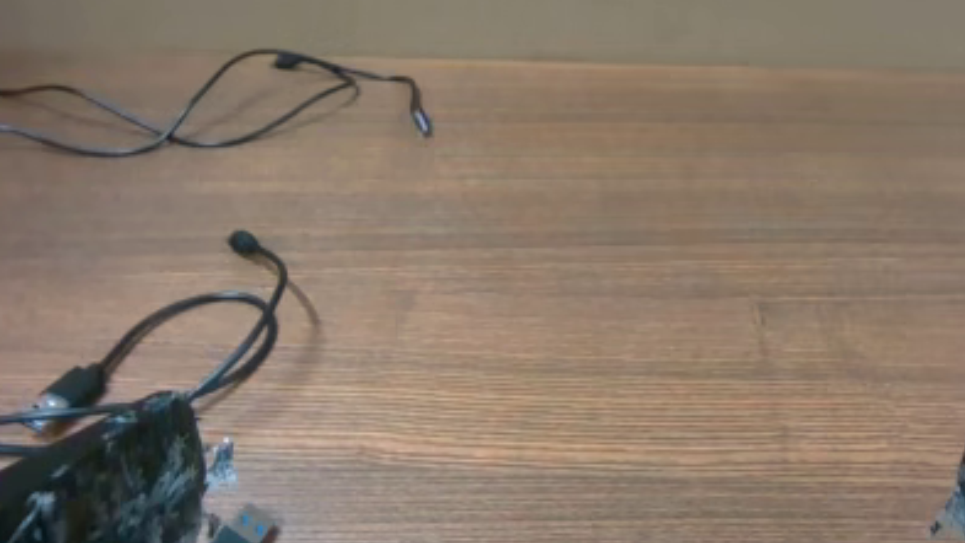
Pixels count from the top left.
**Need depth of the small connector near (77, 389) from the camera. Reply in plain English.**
Close to 31.7 cm.

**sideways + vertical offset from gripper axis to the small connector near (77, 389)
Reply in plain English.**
Move 20.7 cm left and 15.0 cm down.

